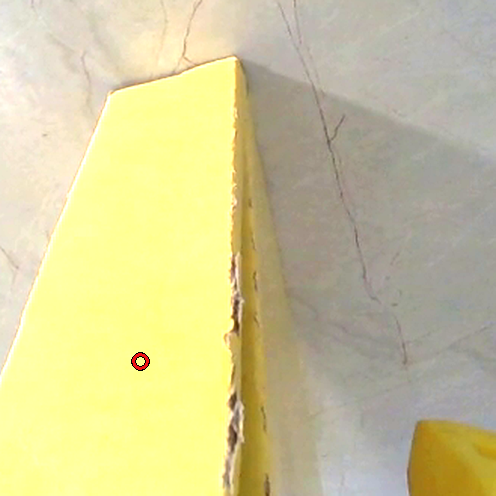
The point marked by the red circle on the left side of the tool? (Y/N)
Y.
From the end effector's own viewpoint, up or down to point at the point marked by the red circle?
Up.
